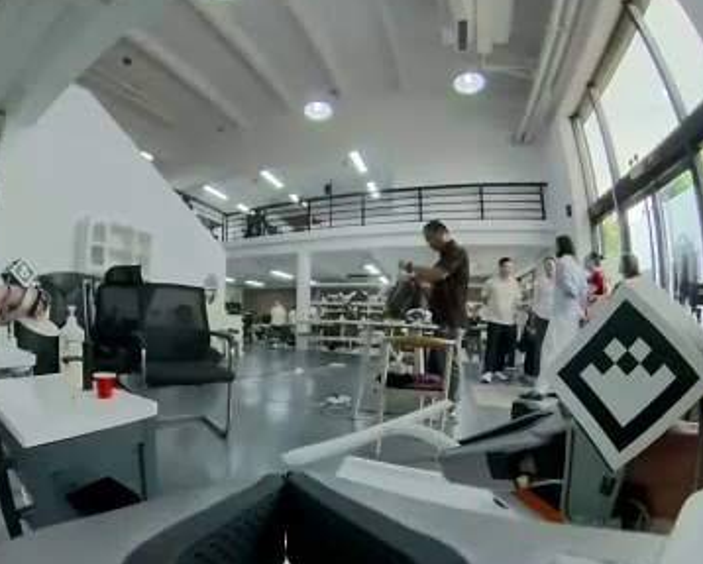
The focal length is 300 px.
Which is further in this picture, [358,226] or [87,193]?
[358,226]

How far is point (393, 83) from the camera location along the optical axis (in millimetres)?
5959

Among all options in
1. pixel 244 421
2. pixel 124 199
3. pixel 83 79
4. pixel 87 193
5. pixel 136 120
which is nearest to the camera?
pixel 244 421

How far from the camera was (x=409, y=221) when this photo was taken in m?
6.074

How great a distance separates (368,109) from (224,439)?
679.0cm

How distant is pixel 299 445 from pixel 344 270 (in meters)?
5.381

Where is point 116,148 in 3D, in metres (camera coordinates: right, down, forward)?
(-2.897, -1.854, 2.994)

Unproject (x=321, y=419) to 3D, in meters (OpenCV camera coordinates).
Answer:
(-0.206, 1.034, 2.082)

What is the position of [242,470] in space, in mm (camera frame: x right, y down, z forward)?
(-513, 932, 1217)

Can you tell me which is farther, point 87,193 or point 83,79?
point 83,79

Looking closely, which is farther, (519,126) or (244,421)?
(519,126)

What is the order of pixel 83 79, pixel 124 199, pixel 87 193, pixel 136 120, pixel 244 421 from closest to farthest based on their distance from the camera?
pixel 244 421 → pixel 87 193 → pixel 124 199 → pixel 83 79 → pixel 136 120

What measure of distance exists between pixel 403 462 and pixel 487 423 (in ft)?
3.647

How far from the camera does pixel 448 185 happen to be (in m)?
6.007

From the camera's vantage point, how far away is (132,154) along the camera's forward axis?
3262 millimetres

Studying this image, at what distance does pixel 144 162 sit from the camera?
346.0cm

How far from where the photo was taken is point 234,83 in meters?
5.686

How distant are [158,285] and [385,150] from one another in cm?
570.9

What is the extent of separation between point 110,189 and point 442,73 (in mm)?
6101

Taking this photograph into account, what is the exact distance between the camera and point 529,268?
6.276 meters

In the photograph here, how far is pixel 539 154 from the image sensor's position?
18.920 feet

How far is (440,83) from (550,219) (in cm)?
340.9

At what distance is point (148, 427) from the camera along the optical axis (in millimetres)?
676
